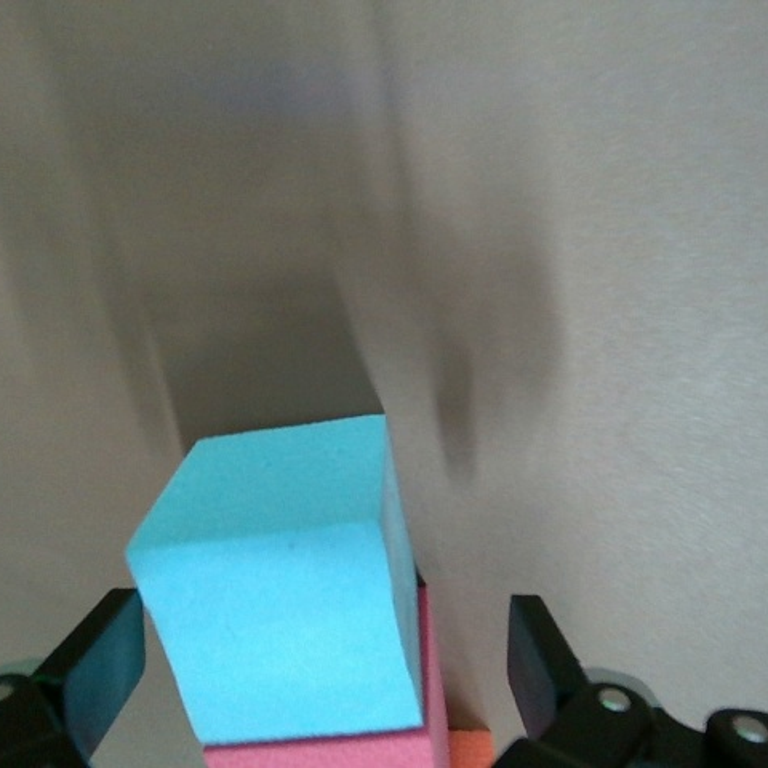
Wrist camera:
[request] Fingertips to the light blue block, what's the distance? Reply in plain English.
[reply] About 4.5 cm from the light blue block.
